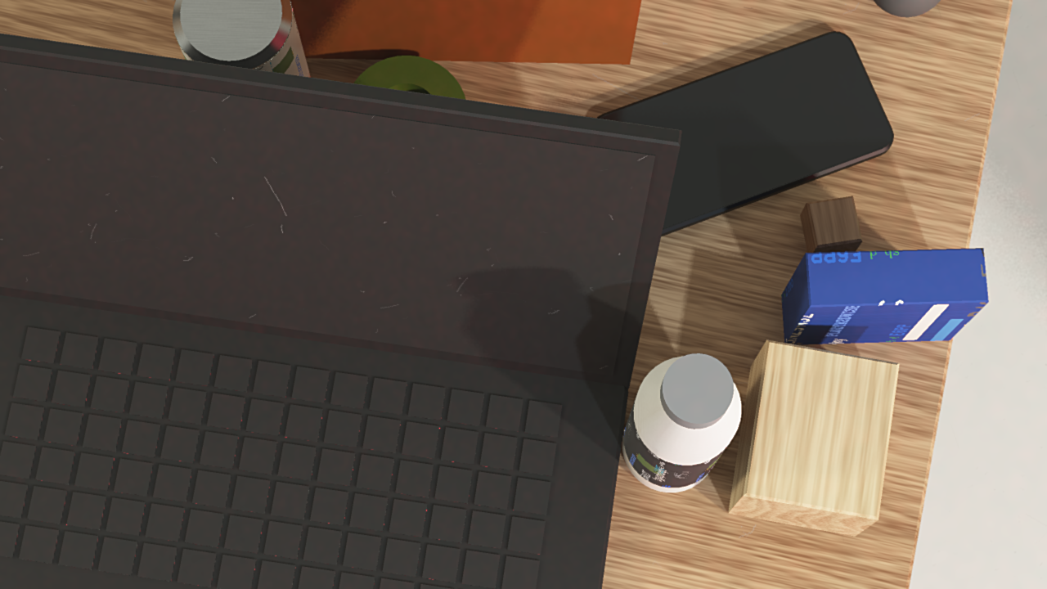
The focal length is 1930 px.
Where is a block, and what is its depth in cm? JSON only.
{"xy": [831, 226], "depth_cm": 94.6}
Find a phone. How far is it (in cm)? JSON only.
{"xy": [766, 127], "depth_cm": 97.4}
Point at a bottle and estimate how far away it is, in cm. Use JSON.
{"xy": [680, 422], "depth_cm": 81.0}
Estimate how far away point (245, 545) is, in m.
0.915
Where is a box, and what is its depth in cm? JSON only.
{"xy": [883, 295], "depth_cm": 87.9}
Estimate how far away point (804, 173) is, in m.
0.969
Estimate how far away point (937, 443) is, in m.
1.716
